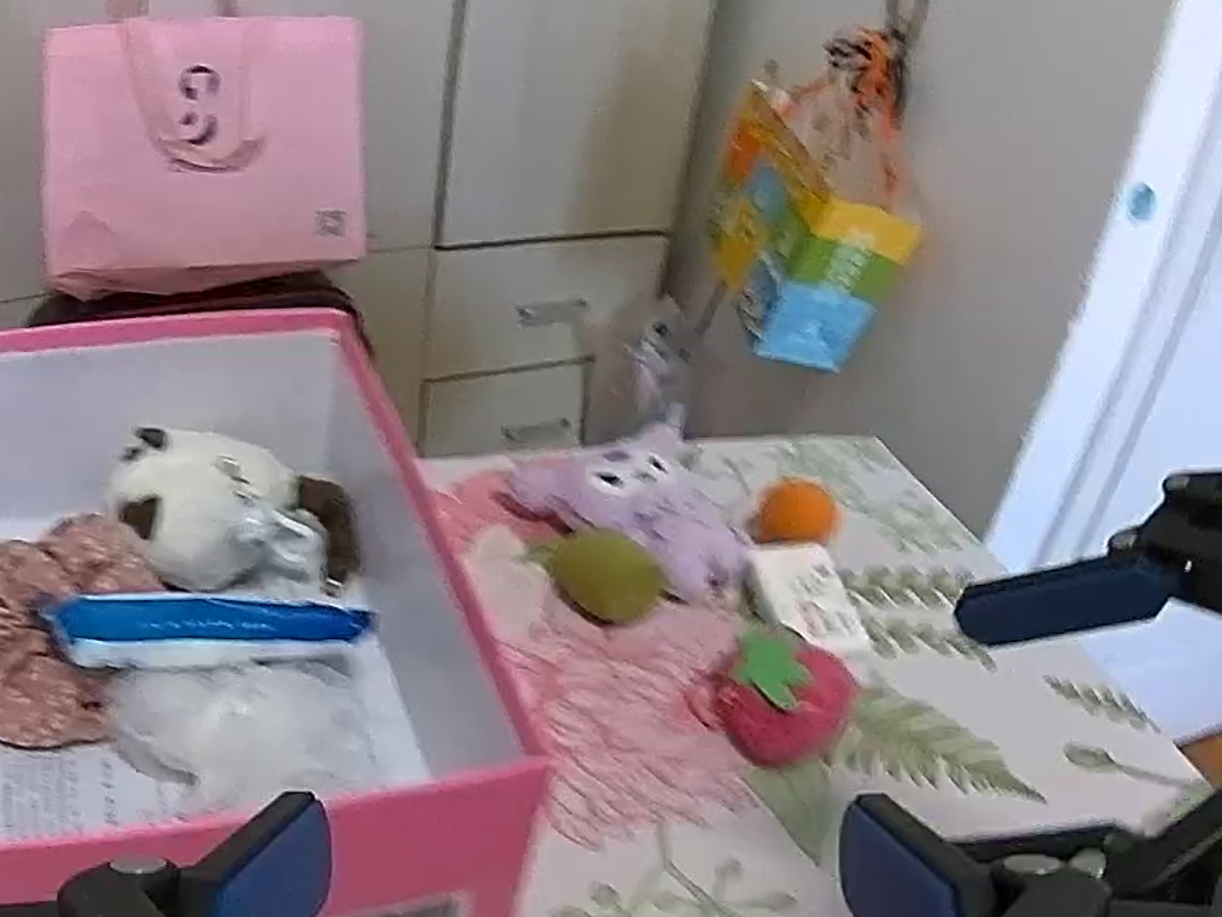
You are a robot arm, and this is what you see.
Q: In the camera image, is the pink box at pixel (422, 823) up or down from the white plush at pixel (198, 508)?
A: down
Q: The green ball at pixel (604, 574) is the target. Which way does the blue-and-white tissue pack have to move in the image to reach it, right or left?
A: right
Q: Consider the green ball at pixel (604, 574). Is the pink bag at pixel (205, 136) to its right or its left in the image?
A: left
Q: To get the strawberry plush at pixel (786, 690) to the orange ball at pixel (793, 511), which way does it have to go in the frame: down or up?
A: up
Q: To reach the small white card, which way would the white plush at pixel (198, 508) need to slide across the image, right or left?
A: right
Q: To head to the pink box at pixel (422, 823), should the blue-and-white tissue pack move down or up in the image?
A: down
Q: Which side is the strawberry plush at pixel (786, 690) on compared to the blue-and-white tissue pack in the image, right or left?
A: right
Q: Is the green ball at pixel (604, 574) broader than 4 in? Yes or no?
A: no
